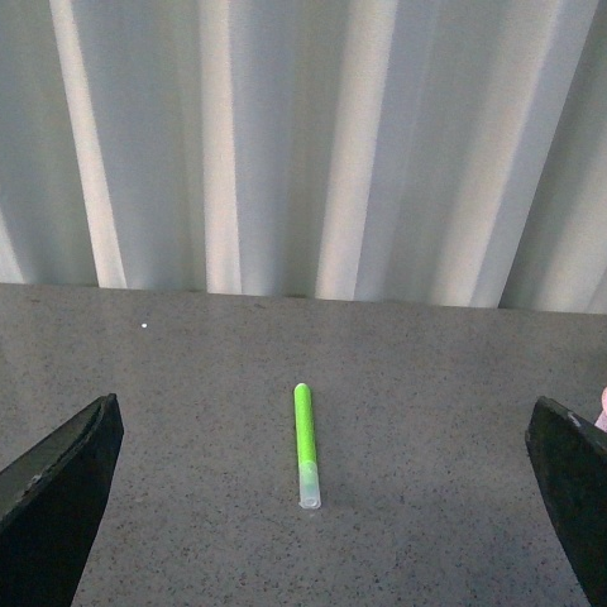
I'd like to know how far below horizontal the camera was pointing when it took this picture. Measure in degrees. 30 degrees.
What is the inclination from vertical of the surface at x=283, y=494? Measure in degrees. 90 degrees.
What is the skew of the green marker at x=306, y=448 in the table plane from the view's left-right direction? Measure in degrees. 86 degrees.
